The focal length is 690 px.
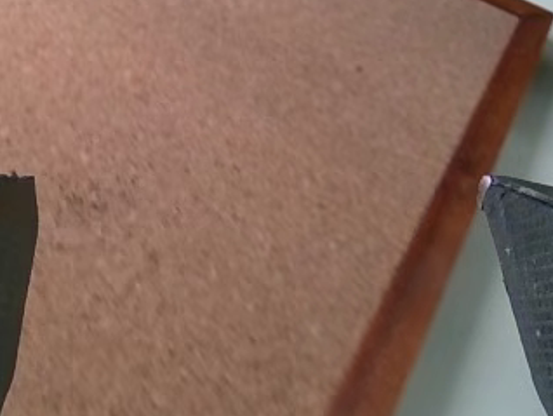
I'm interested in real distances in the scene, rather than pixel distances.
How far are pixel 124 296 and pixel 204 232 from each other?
39 mm

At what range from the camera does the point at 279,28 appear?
1.101 feet

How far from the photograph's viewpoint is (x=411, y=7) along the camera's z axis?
14.91 inches

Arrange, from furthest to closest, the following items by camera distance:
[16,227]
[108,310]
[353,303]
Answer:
[353,303], [108,310], [16,227]

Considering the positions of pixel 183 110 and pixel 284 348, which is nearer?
pixel 284 348

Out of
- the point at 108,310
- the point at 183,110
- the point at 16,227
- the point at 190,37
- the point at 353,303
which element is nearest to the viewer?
the point at 16,227

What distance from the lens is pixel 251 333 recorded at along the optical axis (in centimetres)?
21.5

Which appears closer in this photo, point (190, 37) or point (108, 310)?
point (108, 310)

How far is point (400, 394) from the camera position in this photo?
213 mm

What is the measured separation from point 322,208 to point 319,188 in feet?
0.033

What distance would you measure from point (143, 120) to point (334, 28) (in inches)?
4.98

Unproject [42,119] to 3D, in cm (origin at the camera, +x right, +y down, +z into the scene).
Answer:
(-9.1, -3.4, 25.6)

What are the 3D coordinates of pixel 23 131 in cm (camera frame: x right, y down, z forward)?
(-9.6, -2.9, 24.9)

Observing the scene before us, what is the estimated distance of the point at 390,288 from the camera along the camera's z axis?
241 mm

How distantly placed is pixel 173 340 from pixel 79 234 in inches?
1.96

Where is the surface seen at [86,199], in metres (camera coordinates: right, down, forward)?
(-0.066, -0.003, 0.235)

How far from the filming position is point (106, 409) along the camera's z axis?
0.185 metres

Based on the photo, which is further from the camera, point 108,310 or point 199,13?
point 199,13

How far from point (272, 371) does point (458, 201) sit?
0.376ft

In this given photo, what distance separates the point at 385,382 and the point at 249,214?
0.241 ft

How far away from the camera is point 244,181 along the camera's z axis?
26.0 centimetres

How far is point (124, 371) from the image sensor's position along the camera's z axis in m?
0.194

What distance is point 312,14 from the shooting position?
0.351 metres
